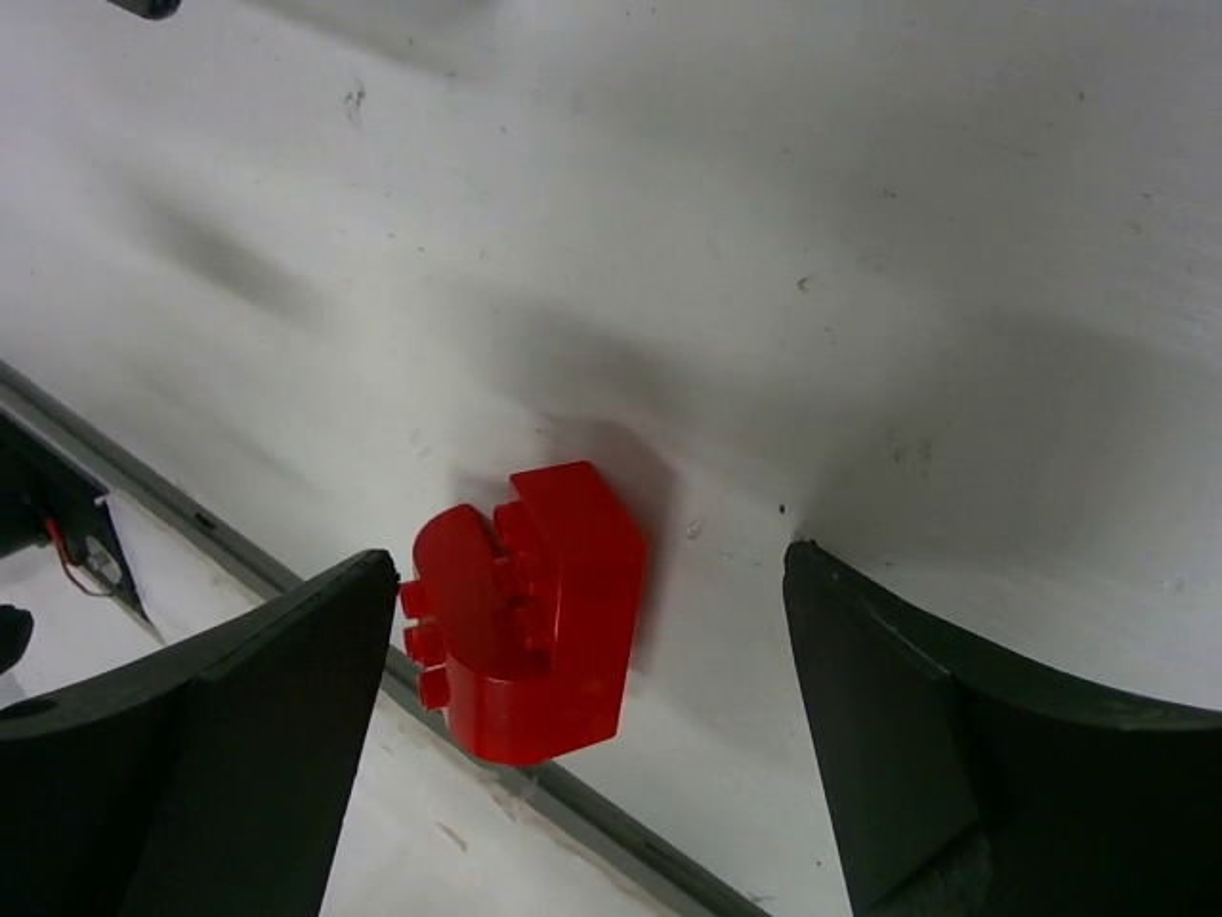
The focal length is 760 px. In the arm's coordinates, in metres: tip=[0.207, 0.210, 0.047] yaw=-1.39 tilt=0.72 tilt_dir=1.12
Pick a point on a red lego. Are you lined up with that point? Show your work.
Red lego: pixel (548, 562)
Going straight down, the gripper lands at: (588, 561)
Offset right in the image ≈ -0.007 m
Offset up in the image ≈ -0.001 m
Image right, in the arm's axes = (cos(yaw), sin(yaw)) = (cos(-1.39), sin(-1.39)) = (0.180, -0.984)
Image up, in the arm's axes = (-sin(yaw), cos(yaw)) = (0.984, 0.180)
Move = offset right × image right + offset up × image up = -0.007 × (0.180, -0.984) + (-0.001) × (0.984, 0.180) = (-0.002, 0.007) m
Target = tip + move = (0.207, 0.210) + (-0.002, 0.007) = (0.205, 0.217) m
Length of the move = √((-0.002)² + 0.007²) = 0.007 m
Lined up (within 0.02 m)? 0.007 < 0.02, so yes
